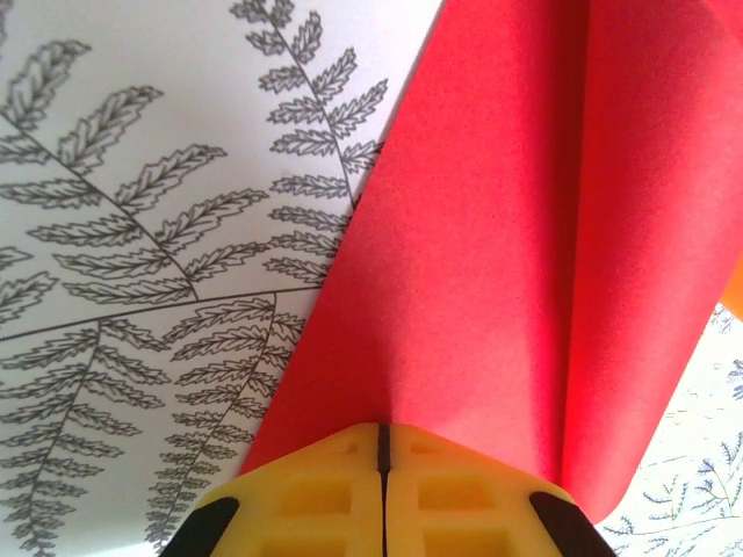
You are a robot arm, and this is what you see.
[INFO] vertical aim offset for the red paper located at (437, 331), gripper frame: 26 millimetres up
